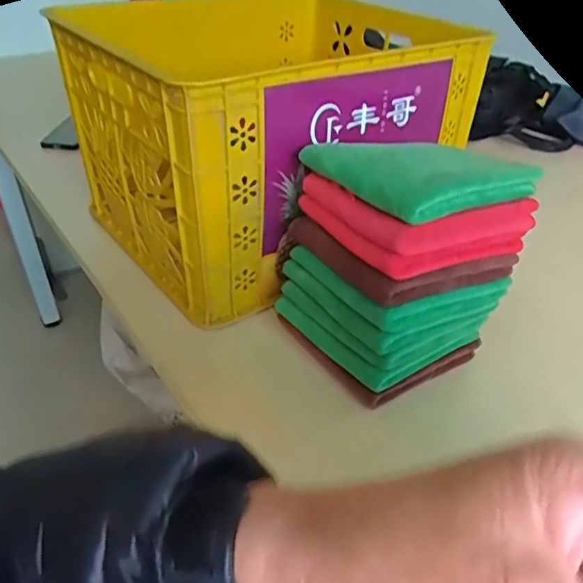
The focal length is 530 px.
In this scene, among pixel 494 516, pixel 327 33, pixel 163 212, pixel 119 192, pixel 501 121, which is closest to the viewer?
pixel 494 516

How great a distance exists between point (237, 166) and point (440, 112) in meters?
0.339

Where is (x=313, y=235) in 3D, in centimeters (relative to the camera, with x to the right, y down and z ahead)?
(2.4, -6.2, 59.1)

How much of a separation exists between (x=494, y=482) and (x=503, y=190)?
418 millimetres

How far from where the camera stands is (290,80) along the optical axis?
0.570 meters

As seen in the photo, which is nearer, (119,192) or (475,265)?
(475,265)

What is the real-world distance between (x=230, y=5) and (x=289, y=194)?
1.726ft

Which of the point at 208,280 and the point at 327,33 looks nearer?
the point at 208,280

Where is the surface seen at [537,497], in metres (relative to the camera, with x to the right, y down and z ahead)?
(0.063, 0.053, 0.133)

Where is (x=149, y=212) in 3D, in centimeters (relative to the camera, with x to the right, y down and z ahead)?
(-19.1, -10.5, 72.2)

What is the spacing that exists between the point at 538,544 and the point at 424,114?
0.683m

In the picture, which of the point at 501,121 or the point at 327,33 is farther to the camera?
the point at 501,121

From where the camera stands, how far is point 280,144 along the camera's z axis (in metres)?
0.594

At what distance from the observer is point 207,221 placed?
604 mm

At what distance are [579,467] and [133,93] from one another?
625 millimetres

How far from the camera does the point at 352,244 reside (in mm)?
524

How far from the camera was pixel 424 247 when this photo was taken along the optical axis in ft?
1.500

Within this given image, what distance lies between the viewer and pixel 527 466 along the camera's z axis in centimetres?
13.7

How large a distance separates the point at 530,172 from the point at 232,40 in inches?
26.70

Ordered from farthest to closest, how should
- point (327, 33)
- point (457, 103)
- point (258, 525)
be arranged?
point (327, 33)
point (457, 103)
point (258, 525)

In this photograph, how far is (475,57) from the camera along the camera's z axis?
0.737 m

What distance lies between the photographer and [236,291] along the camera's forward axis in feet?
2.195

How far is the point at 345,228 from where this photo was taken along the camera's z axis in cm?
53.0
